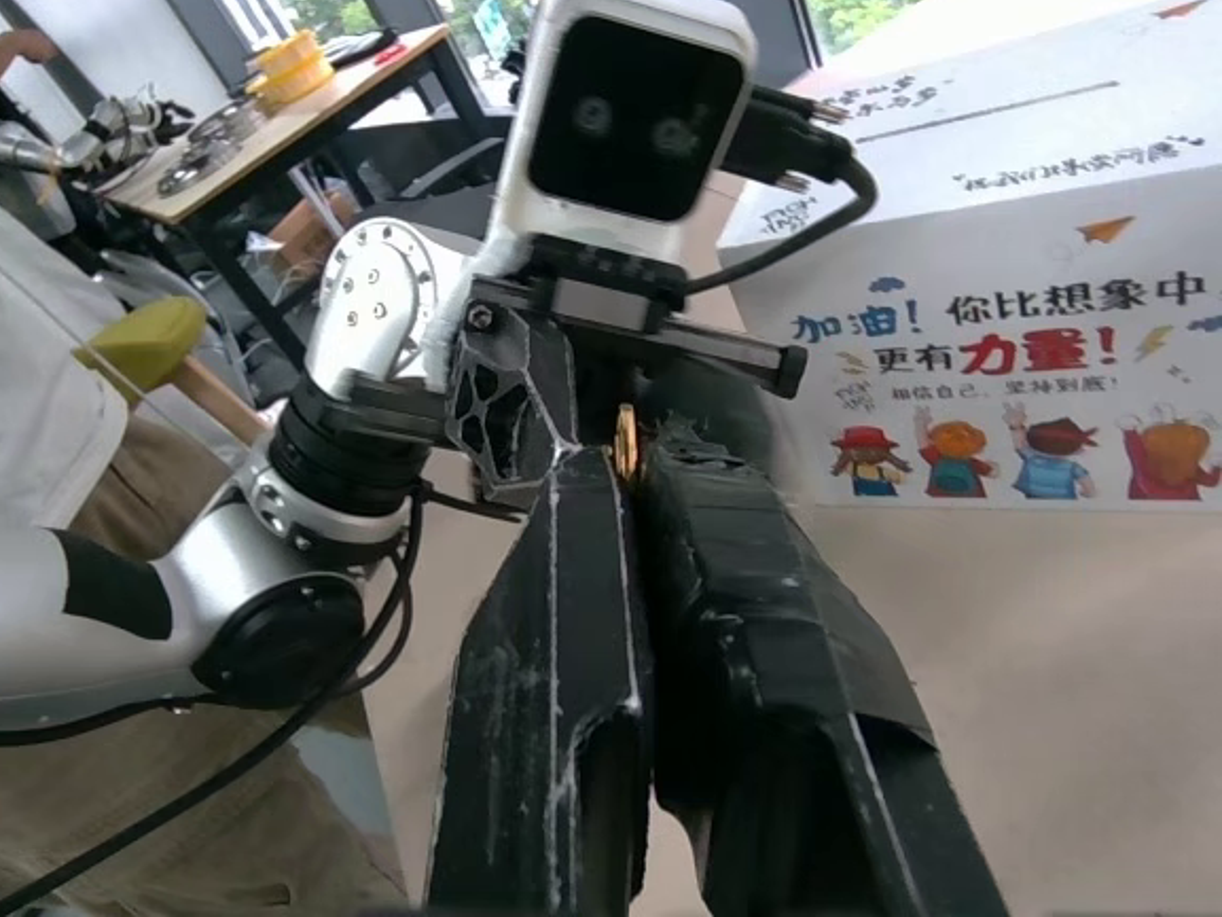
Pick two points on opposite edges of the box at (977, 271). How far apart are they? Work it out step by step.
Real size ~ 17.4 cm
Edge pixels: (977, 54), (977, 505)
Apparent size = 505 - 54 = 451 px
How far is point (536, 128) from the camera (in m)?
0.174
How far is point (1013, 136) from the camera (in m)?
0.270
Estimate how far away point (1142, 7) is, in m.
0.295
